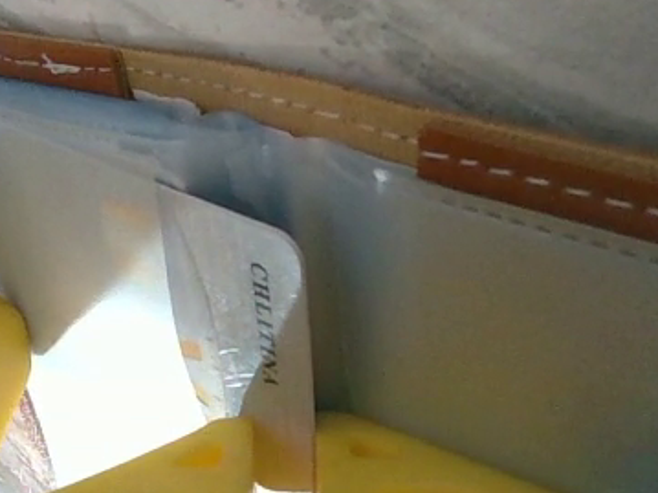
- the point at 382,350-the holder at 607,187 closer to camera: The holder at 607,187
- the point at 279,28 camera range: 2.9 in
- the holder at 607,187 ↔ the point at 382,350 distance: 1.3 in
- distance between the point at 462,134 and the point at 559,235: 0.5 in
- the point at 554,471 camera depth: 3.0 in
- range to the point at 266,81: 3.0 in
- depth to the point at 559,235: 2.5 in
